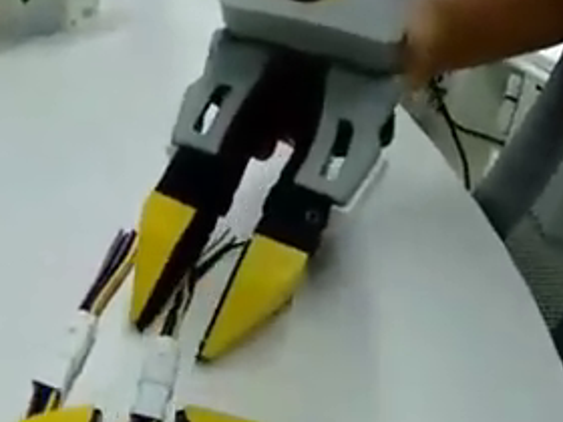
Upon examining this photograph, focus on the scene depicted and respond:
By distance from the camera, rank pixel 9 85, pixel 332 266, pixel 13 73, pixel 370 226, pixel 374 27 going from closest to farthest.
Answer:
1. pixel 374 27
2. pixel 332 266
3. pixel 370 226
4. pixel 9 85
5. pixel 13 73

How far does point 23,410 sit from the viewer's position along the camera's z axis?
10.5 centimetres

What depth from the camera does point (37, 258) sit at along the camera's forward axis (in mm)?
163

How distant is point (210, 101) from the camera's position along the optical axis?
0.17 m

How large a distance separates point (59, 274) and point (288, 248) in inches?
3.80

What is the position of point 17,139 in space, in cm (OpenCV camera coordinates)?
(-18.1, -5.2, 25.1)

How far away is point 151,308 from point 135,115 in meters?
0.22

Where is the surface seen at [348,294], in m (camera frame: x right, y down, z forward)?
(0.032, 0.038, 0.193)

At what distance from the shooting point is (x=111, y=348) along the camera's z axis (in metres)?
0.14

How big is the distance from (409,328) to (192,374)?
10.0 centimetres

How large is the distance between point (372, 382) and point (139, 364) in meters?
0.09

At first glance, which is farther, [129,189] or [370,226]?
[370,226]

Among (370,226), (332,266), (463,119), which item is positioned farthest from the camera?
(463,119)

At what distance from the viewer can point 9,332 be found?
127 millimetres

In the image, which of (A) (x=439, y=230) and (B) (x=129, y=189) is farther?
(A) (x=439, y=230)

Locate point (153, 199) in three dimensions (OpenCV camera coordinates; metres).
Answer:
(-0.047, -0.004, 0.153)

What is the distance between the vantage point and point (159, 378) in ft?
0.42

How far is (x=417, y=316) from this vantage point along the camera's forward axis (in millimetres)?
191

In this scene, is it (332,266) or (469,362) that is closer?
(469,362)

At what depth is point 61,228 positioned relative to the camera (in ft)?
0.60

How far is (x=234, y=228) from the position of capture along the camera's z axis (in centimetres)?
21.6

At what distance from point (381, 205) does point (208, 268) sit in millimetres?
134

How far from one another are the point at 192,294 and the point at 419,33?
0.583ft
